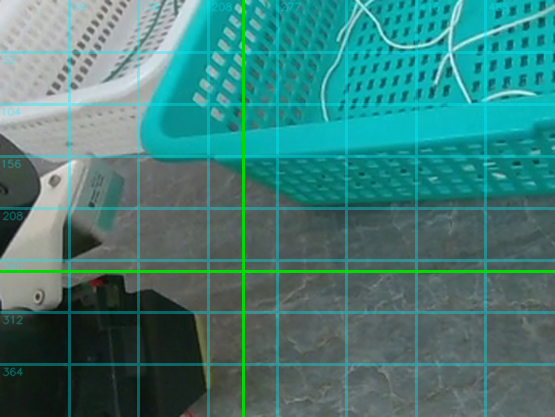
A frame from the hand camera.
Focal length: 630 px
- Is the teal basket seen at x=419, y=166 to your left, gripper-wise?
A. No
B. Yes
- A. No
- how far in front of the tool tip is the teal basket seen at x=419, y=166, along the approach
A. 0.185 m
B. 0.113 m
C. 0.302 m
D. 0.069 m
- A. 0.185 m
